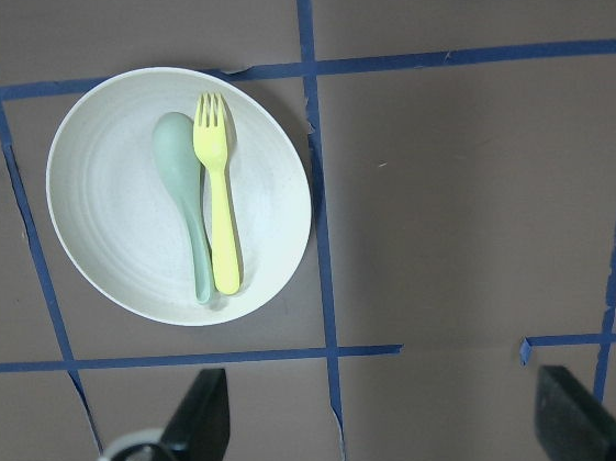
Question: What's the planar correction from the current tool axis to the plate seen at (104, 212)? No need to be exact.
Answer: 21 centimeters left; 2 centimeters up.

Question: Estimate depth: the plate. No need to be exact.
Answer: 41 centimeters.

